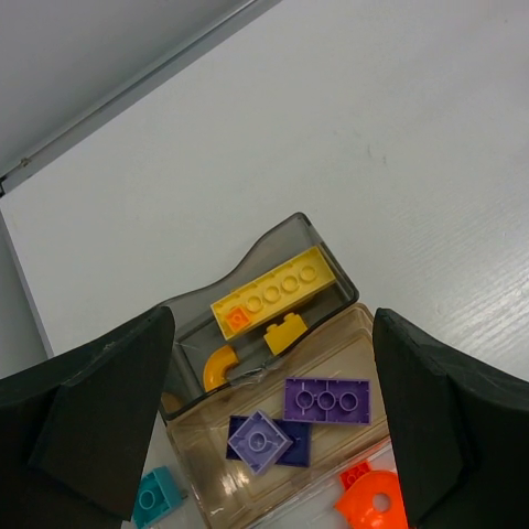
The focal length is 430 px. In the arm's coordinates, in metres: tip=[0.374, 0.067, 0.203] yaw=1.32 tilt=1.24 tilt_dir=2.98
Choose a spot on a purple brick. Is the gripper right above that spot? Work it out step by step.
Purple brick: pixel (332, 401)
Where the gripper would land: (339, 374)
Offset right in the image ≈ -0.007 m
Offset up in the image ≈ -0.018 m
Image right, in the arm's axes = (cos(yaw), sin(yaw)) = (cos(1.32), sin(1.32)) = (0.248, 0.969)
Image up, in the arm's axes = (-sin(yaw), cos(yaw)) = (-0.969, 0.248)
Move = offset right × image right + offset up × image up = -0.007 × (0.248, 0.969) + (-0.018) × (-0.969, 0.248) = (0.016, -0.011) m
New position = tip + move = (0.374, 0.067) + (0.016, -0.011) = (0.390, 0.056) m
Length of the move = √(0.016² + (-0.011)²) = 0.019 m
Lined up (within 0.02 m)? 0.019 < 0.02, so yes
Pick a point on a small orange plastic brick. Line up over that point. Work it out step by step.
Small orange plastic brick: pixel (362, 468)
Where the gripper would land: (339, 374)
Offset right in the image ≈ 0.011 m
Offset up in the image ≈ -0.064 m
Image right, in the arm's axes = (cos(yaw), sin(yaw)) = (cos(1.32), sin(1.32)) = (0.248, 0.969)
Image up, in the arm's axes = (-sin(yaw), cos(yaw)) = (-0.969, 0.248)
Move = offset right × image right + offset up × image up = 0.011 × (0.248, 0.969) + (-0.064) × (-0.969, 0.248) = (0.065, -0.005) m
New position = tip + move = (0.374, 0.067) + (0.065, -0.005) = (0.439, 0.062) m
Length of the move = √(0.065² + (-0.005)²) = 0.065 m
Lined up before the move (within 0.02 m)? 0.065 ≥ 0.02, so no
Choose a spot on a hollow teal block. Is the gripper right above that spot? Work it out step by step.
Hollow teal block: pixel (158, 493)
Where the gripper would land: (339, 374)
Offset right in the image ≈ -0.141 m
Offset up in the image ≈ -0.084 m
Image right, in the arm's axes = (cos(yaw), sin(yaw)) = (cos(1.32), sin(1.32)) = (0.248, 0.969)
Image up, in the arm's axes = (-sin(yaw), cos(yaw)) = (-0.969, 0.248)
Move = offset right × image right + offset up × image up = -0.141 × (0.248, 0.969) + (-0.084) × (-0.969, 0.248) = (0.046, -0.157) m
New position = tip + move = (0.374, 0.067) + (0.046, -0.157) = (0.420, -0.090) m
Length of the move = √(0.046² + (-0.157)²) = 0.164 m
Lined up (within 0.02 m)? 0.164 ≥ 0.02, so no
